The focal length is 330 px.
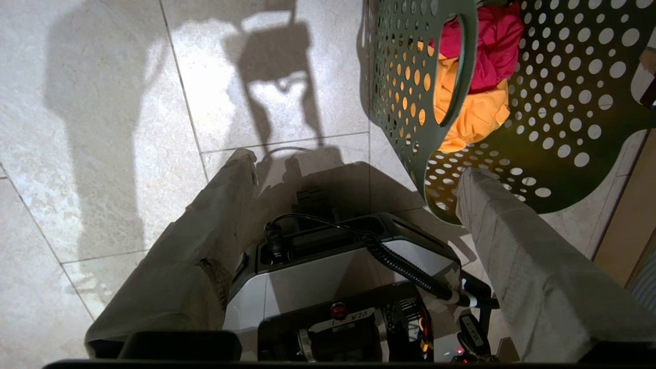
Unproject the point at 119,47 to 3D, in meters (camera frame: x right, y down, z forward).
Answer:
(-0.371, -0.252, 0.605)

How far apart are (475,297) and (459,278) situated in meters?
0.05

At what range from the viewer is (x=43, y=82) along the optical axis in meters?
0.60

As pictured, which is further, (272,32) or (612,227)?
(612,227)

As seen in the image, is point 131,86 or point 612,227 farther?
point 612,227

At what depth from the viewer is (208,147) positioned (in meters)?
0.71

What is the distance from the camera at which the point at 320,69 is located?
0.69 m

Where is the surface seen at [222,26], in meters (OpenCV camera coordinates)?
(-0.189, -0.298, 0.623)

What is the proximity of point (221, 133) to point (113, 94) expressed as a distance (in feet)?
0.68

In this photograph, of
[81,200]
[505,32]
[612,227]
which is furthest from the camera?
[612,227]

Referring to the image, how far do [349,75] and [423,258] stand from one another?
1.312ft

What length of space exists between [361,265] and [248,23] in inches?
19.23

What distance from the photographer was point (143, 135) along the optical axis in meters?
0.67

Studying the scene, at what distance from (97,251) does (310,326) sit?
1.762ft

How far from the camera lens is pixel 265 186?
2.489ft

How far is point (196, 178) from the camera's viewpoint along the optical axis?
72.7cm

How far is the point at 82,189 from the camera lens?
0.69 metres

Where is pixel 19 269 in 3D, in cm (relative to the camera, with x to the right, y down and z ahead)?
(-67.5, 18.5, 73.9)

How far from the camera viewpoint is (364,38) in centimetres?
67.4

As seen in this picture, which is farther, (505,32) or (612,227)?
(612,227)

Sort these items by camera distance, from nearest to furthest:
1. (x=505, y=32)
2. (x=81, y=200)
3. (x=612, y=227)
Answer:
(x=505, y=32) → (x=81, y=200) → (x=612, y=227)

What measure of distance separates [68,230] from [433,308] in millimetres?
772

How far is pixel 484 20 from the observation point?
0.52m
